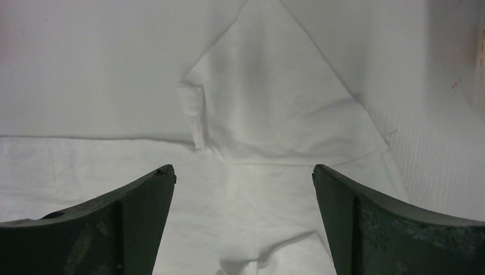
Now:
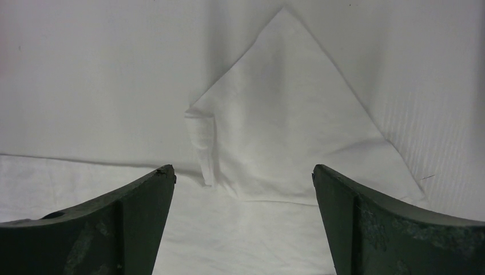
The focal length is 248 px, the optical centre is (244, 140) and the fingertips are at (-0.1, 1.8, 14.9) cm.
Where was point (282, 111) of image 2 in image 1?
[263, 79]
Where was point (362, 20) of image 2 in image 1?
out of view
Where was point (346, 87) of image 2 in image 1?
[319, 54]
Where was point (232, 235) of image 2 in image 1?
[221, 200]
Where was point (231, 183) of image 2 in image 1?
[220, 147]
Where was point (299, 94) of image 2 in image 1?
[278, 62]
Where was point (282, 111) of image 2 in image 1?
[264, 79]
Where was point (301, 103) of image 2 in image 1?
[280, 71]
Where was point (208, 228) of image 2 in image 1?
[199, 195]
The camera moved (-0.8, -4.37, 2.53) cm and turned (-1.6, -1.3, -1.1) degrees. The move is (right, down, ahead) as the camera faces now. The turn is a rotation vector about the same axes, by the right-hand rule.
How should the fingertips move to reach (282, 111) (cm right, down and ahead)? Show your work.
Same point in image 1: (263, 79)
Lens distortion: small
With the camera's turn undone = (263, 79) rotated by (1.6, 1.3, 1.1) degrees = (270, 72)
Parallax in y = 72 - 111 = -39 px
Pixels from centre = 72 - 140 = -68 px
Depth = (focal length · move down - pixels from centre · move ahead) / parallax = (248 · (-4.37) - (-68) · 2.53) / (-39) = (-1083.76 - (-172.04)) / (-39) = -911.72 / (-39) = 23.4 cm
Right of the camera = (x - centre x) · depth / focal length = (282 - 244) · 23.4 / 248 = 3.6 cm
Down from the camera = (y - centre y) · depth / focal length = (111 - 140) · 23.4 / 248 = -2.7 cm
Offset = (right, down, depth) - fingertips = (3.6, -2.7, 23.4) - (-0.1, 1.8, 14.9) = (3.7, -4.5, 8.5) cm
Would the fingertips close on that exact spot? no
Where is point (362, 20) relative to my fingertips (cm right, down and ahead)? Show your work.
Same point in image 1: out of view, so can't triangulate
Depth ≈ 19.0 cm
Right of the camera = (x - centre x) · depth / focal length = (362 - 244) · 19.0 / 248 = 9.0 cm
Down from the camera = (y - centre y) · depth / focal length = (20 - 140) · 19.0 / 248 = -9.2 cm
Offset = (right, down, depth) - fingertips = (9.0, -9.2, 19.0) - (-0.1, 1.8, 14.9) = (9.1, -11.0, 4.1) cm
Would the fingertips close on that exact spot? no
